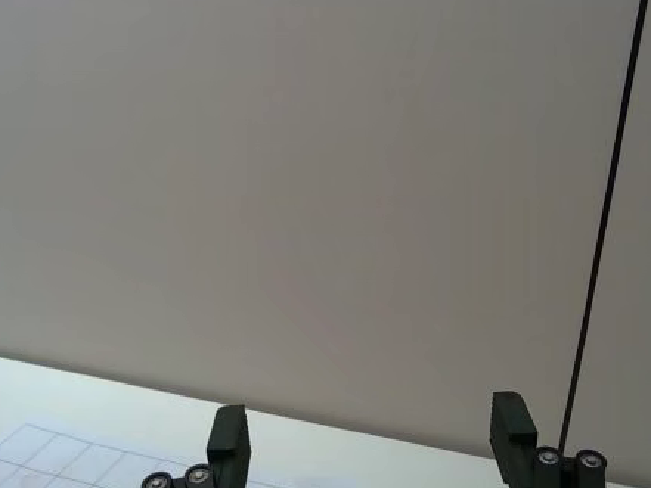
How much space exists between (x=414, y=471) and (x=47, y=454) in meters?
0.281

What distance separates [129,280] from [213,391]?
12.2 centimetres

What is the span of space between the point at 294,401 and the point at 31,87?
1.089 ft

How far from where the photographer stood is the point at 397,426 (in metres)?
0.459

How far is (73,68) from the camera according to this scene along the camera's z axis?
0.464m

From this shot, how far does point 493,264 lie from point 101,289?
34.4cm

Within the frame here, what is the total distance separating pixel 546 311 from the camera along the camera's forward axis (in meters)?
0.385

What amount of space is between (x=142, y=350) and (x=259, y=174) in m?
0.211

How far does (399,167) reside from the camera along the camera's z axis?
39.2 centimetres

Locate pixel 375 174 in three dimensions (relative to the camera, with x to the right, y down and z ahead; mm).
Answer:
(35, -47, 401)

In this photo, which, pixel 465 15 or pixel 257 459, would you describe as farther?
pixel 257 459

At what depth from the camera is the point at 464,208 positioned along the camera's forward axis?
0.385 meters

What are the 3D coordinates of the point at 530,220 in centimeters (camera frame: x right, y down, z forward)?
(13.3, -1.5, 37.1)

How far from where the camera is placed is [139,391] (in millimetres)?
512

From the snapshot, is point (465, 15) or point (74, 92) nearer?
point (465, 15)

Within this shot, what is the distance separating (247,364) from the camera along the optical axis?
1.620 feet

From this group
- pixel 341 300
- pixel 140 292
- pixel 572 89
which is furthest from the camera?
pixel 140 292

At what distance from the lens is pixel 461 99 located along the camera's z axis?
364 millimetres

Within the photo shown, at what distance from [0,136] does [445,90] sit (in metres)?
0.376

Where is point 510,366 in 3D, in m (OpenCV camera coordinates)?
(0.133, 0.088, 0.408)

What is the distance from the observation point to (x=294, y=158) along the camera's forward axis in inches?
16.50

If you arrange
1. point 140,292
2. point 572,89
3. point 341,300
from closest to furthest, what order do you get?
point 572,89, point 341,300, point 140,292

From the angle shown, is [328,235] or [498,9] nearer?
[498,9]
